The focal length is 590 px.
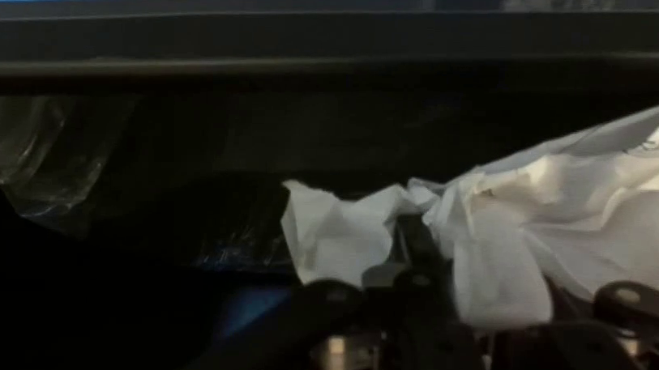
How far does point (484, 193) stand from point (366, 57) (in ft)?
0.176

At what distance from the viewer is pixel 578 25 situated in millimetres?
168

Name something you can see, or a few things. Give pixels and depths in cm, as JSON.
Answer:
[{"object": "crumpled white tissue", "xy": [606, 208], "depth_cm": 14.8}]

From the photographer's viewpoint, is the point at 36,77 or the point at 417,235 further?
the point at 36,77

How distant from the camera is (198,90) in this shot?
19.2 centimetres

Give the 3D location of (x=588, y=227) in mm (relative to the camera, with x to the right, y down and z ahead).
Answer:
(64, 10, 148)

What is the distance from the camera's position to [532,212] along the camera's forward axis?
0.150 meters

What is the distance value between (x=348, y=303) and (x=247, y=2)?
109 mm

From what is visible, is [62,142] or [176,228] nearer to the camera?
[62,142]

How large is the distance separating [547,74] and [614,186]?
4.1cm

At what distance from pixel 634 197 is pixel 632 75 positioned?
1.65 inches

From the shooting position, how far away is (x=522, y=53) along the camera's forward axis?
0.550 feet

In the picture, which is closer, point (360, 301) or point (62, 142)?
point (360, 301)

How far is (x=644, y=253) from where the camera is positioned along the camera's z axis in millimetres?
144

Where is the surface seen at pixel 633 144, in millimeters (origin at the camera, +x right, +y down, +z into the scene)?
(78, -11, 153)

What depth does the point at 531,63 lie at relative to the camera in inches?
6.64

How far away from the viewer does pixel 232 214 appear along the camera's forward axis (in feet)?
1.880

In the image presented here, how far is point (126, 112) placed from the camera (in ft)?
1.308
